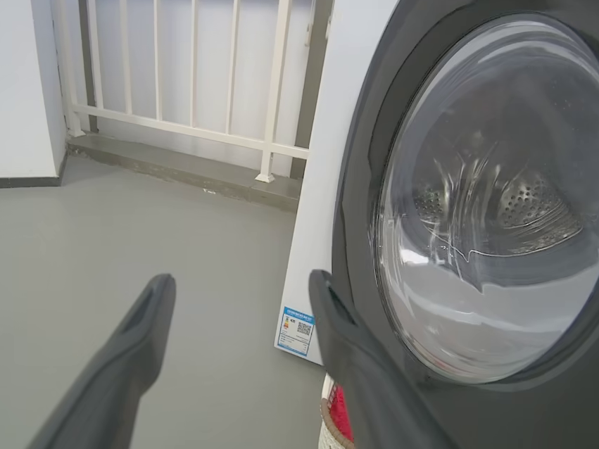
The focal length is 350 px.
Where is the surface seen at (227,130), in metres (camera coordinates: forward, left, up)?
(1.390, 0.296, 0.382)

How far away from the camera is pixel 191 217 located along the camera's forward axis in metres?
1.201

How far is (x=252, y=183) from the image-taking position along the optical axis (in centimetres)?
139.3

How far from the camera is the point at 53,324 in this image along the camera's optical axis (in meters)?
0.669

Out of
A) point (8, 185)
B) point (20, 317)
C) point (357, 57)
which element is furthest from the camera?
point (8, 185)

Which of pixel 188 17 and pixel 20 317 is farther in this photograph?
pixel 188 17

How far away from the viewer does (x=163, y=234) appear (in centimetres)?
107.2

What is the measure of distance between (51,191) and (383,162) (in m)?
1.280

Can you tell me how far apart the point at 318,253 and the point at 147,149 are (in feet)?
4.312

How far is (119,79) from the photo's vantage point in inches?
57.23

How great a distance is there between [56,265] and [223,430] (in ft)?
2.062

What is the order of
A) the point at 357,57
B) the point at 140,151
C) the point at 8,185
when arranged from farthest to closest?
the point at 140,151, the point at 8,185, the point at 357,57

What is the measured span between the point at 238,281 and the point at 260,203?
19.95 inches

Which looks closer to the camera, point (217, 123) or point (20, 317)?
point (20, 317)

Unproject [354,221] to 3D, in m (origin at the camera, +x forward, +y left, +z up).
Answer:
(0.530, -0.078, 0.005)

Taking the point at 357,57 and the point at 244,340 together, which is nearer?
the point at 357,57

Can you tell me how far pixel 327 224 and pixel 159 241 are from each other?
25.92 inches

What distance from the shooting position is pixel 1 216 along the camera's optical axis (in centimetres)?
100.1

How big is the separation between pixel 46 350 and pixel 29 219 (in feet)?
2.012

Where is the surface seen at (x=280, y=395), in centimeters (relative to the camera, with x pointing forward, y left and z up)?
(64.4, 3.6, -31.4)

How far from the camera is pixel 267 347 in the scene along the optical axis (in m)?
0.739

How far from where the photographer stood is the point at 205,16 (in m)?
1.224

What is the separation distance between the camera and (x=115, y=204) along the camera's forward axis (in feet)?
3.926
